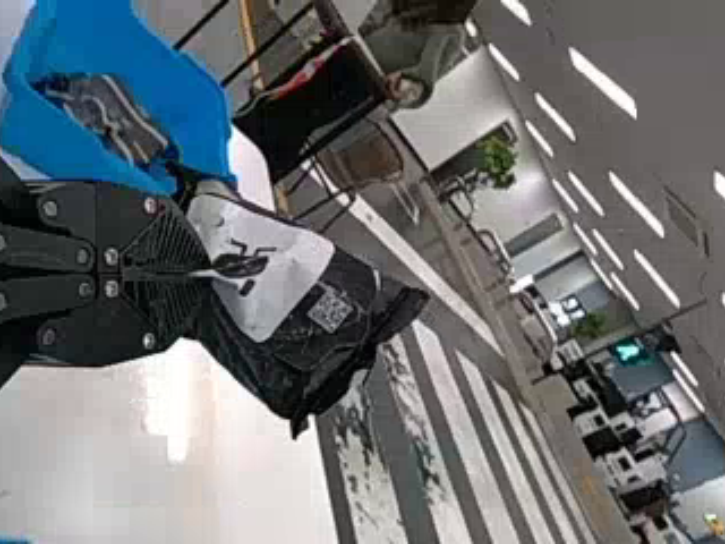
Between the point at (696, 193) and the point at (705, 273), the object deeper in the scene is the point at (705, 273).
Relative to the camera, the point at (721, 295) sits at a depth of 5.79 m.
The distance from the point at (519, 499) to the point at (483, 418) is 0.65 m.
Depth comparison of the point at (195, 504) and the point at (483, 418): the farther is the point at (483, 418).
Measured from the camera, the point at (519, 499) is 3.65 m away.
